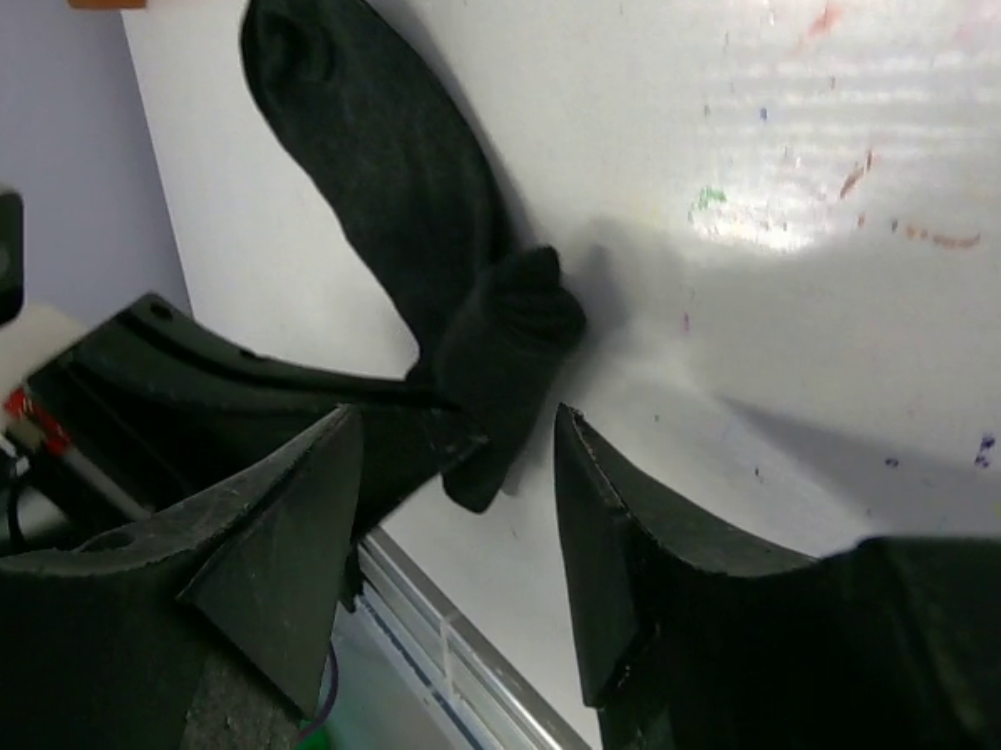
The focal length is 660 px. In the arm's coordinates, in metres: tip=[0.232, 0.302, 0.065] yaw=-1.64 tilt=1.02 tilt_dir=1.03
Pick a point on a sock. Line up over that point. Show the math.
Sock: at (516, 332)
Where the gripper would land: (625, 361)
Gap right in the image ≈ -0.019 m
Gap up in the image ≈ 0.008 m
Image right, in the arm's axes = (cos(yaw), sin(yaw)) = (cos(-1.64), sin(-1.64)) = (-0.069, -0.998)
Image up, in the arm's axes = (-sin(yaw), cos(yaw)) = (0.998, -0.069)
Move = gap right × image right + gap up × image up = -0.019 × (-0.069, -0.998) + 0.008 × (0.998, -0.069) = (0.009, 0.018) m
Goal = tip + move = (0.232, 0.302) + (0.009, 0.018) = (0.241, 0.320) m
Distance to move = √(0.009² + 0.018²) = 0.02012 m
Lined up already (within 0.02 m)? 0.02012 ≥ 0.02, so no
